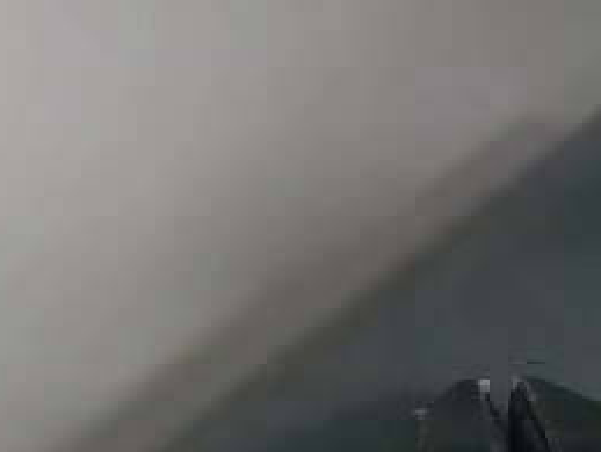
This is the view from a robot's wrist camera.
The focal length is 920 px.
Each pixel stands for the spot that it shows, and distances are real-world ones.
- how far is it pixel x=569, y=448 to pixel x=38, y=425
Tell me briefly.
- Estimated: 80mm.
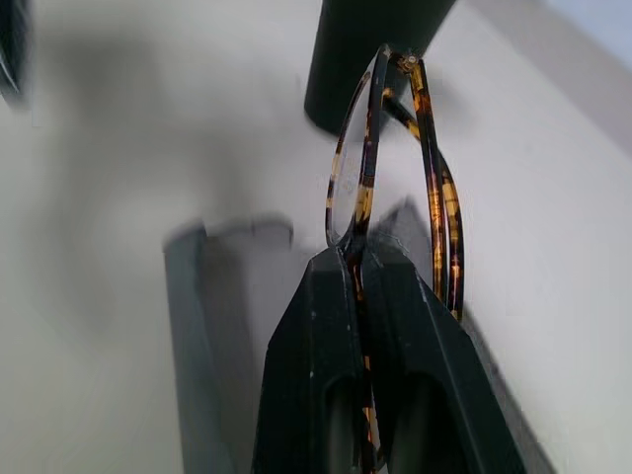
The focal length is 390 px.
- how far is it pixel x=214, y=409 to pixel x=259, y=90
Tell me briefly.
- Estimated: 210mm.
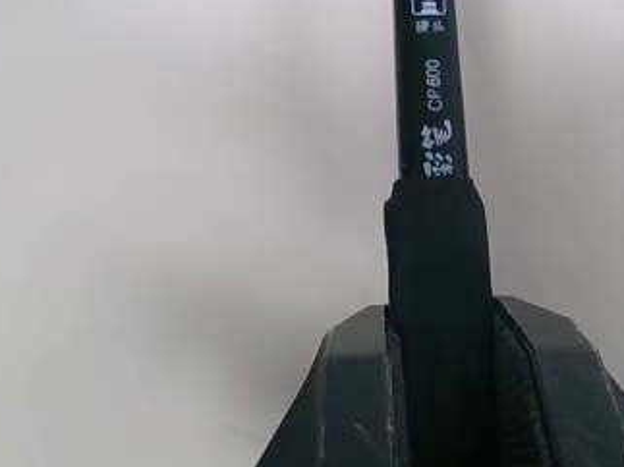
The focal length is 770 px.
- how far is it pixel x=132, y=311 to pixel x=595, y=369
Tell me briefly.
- Estimated: 102mm.
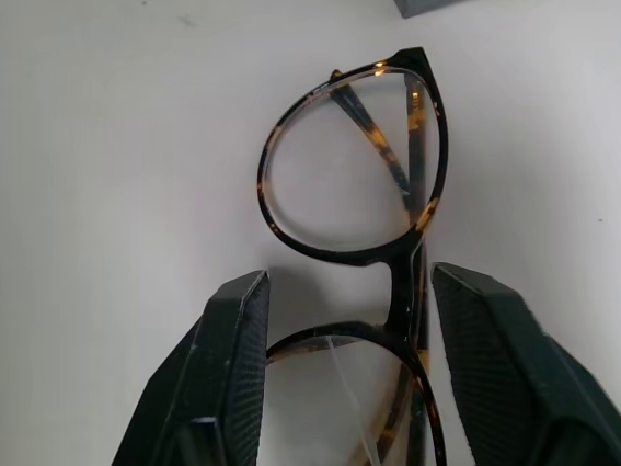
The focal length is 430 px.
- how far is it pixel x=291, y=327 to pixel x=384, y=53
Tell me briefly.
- Estimated: 82mm.
